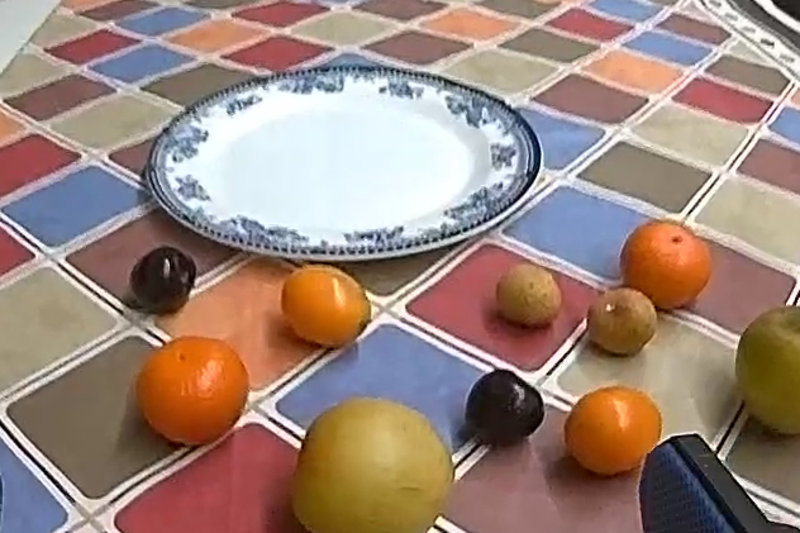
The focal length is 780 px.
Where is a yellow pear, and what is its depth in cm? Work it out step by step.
Pixel: (375, 475)
Endpoints: (299, 453), (446, 500)
Size in the image = sqrt((446 - 299)^2 + (500 - 453)^2) = 154 px
Physical size: about 4.5 cm
Depth = focal length * physical size / size in the image = 780 * 4.5 / 154 = 22.8 cm
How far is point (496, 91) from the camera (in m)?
0.521
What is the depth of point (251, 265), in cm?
36.5
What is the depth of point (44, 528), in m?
0.239
